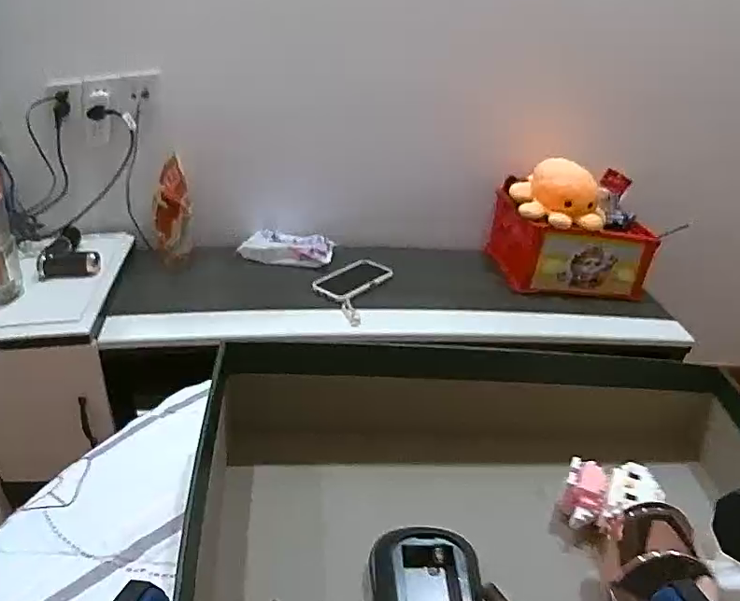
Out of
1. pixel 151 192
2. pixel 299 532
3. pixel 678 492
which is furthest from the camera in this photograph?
pixel 151 192

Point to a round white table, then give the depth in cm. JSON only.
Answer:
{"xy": [64, 514], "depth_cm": 22.8}

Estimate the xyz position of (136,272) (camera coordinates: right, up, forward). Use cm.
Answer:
(-46.6, 7.2, 109.7)

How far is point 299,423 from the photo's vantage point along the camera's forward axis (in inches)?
10.71

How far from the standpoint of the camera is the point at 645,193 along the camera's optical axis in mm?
1335

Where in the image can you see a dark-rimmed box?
(196, 552)

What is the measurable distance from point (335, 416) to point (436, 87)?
101.8 cm

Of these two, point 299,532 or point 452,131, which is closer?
point 299,532

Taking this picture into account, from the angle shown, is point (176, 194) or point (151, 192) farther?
point (151, 192)

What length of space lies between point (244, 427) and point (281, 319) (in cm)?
72.0

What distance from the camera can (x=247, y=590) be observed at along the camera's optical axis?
0.669 ft

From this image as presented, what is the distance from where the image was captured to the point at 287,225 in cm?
124.5

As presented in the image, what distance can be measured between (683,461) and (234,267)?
973 millimetres

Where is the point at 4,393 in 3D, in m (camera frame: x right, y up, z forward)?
(-0.658, -0.131, 0.875)

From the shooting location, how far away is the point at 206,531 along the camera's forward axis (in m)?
0.194

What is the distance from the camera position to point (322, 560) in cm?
22.1

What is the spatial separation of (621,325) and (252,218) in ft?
2.635

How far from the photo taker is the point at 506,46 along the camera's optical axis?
43.90 inches

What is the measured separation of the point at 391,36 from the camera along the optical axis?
1080mm
